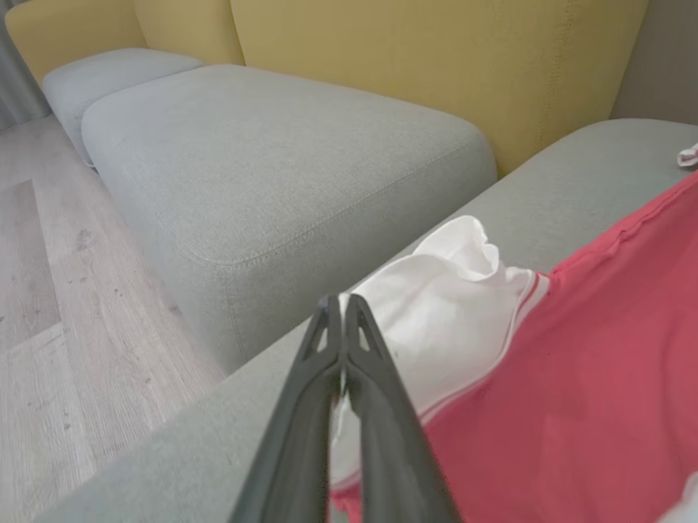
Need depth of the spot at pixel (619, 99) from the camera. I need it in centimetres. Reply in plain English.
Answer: The z-distance from the camera to the spot at pixel (619, 99) is 74.5 centimetres.
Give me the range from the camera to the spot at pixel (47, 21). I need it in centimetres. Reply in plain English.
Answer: The spot at pixel (47, 21) appears at a camera distance of 184.7 centimetres.
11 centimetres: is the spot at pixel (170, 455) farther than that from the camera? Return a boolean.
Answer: true
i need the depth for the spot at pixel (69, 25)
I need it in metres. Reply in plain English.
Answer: In camera coordinates, the spot at pixel (69, 25) has a depth of 1.885 metres.
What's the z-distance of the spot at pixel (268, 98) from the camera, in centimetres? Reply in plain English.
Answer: Seen from the camera, the spot at pixel (268, 98) lies at a depth of 79.1 centimetres.
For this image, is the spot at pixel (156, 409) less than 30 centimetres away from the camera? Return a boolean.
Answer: false
